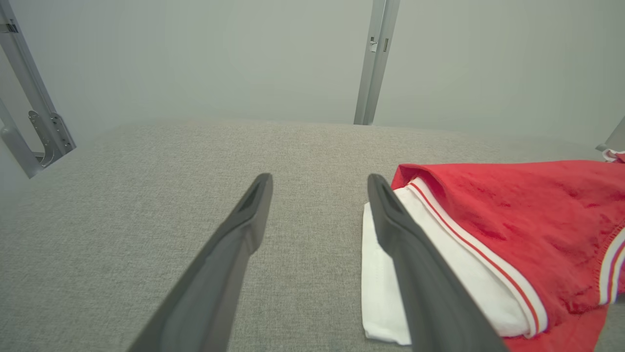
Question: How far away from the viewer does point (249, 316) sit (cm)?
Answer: 17.1

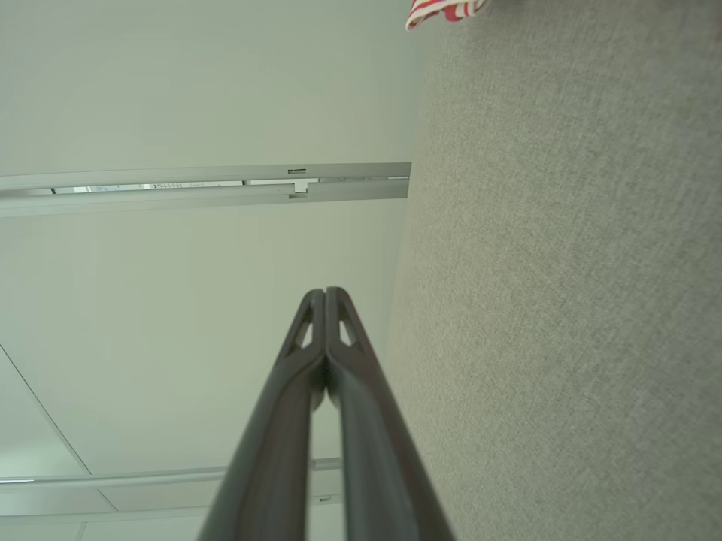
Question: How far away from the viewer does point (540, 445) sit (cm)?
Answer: 19.9

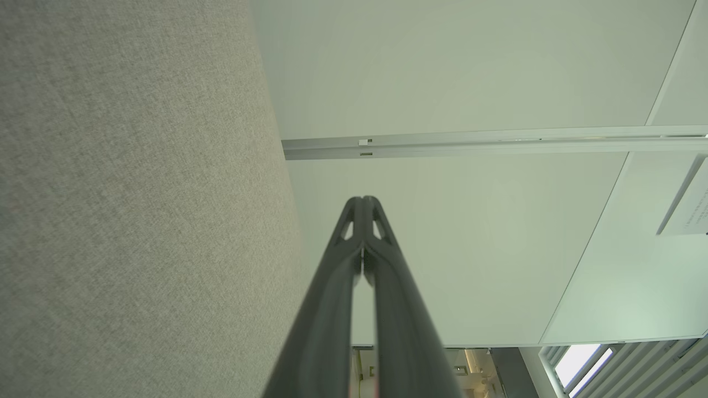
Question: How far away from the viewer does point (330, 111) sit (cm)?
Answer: 69.8

